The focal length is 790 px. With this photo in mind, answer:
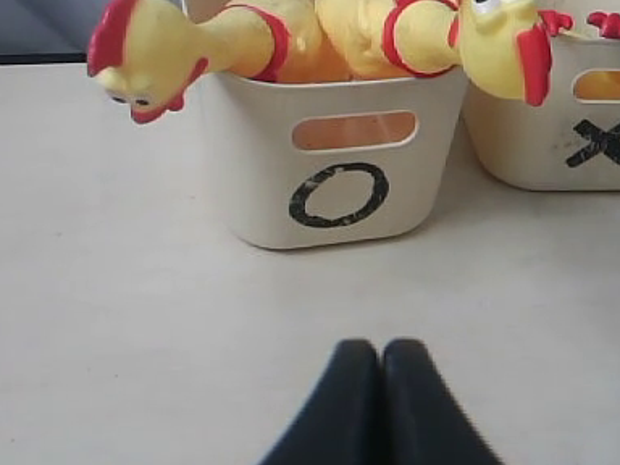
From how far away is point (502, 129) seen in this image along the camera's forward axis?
0.570m

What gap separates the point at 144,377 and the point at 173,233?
0.116m

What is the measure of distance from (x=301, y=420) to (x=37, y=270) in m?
0.465

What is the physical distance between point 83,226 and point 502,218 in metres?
0.296

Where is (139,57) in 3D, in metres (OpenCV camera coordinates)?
(-0.074, -0.077, 0.352)

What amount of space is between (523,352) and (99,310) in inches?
10.34

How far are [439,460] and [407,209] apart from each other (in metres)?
0.458

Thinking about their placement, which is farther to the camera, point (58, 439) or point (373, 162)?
point (373, 162)

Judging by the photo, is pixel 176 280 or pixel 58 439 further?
pixel 176 280

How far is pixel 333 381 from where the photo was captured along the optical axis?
0.102 metres

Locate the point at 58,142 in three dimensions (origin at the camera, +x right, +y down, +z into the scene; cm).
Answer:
(-18.9, -6.8, 61.7)

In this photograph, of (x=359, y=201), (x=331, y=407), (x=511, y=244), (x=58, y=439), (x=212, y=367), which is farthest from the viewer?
(x=511, y=244)

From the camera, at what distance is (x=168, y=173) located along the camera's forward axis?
597 mm

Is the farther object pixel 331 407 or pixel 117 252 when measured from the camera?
pixel 117 252

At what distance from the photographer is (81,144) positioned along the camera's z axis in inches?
24.29

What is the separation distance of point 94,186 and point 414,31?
27.6cm

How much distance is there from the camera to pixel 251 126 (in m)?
0.458

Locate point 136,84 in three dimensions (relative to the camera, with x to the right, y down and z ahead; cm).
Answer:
(-7.6, -6.5, 35.6)

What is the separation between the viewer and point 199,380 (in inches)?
18.51

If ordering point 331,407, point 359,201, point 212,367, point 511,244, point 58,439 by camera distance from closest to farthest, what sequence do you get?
point 331,407
point 58,439
point 212,367
point 359,201
point 511,244

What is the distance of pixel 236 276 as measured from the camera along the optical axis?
0.527 metres

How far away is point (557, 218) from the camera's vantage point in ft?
1.907

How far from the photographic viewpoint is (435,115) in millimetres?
475
